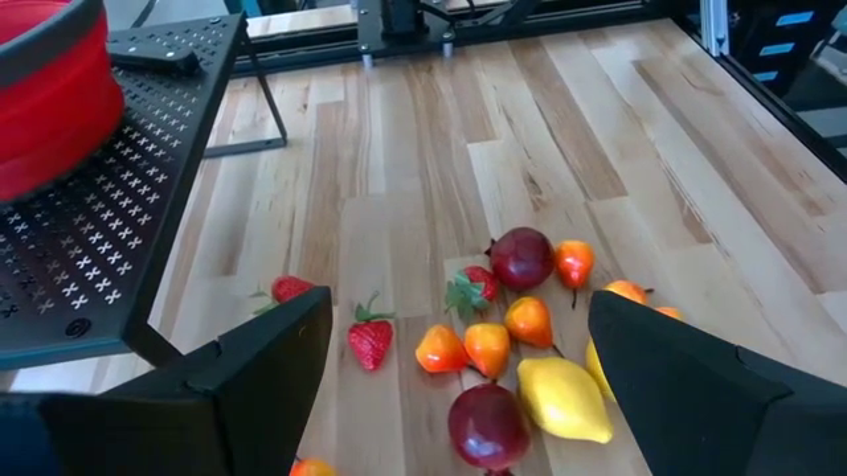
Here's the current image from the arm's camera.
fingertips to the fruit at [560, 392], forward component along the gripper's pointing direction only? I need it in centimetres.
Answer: About 11.4 centimetres.
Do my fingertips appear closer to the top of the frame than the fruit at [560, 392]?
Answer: Yes.
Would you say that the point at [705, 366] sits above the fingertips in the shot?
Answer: No.
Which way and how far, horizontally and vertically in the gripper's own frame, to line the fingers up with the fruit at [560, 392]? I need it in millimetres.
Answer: 70 millimetres right, then 117 millimetres down.
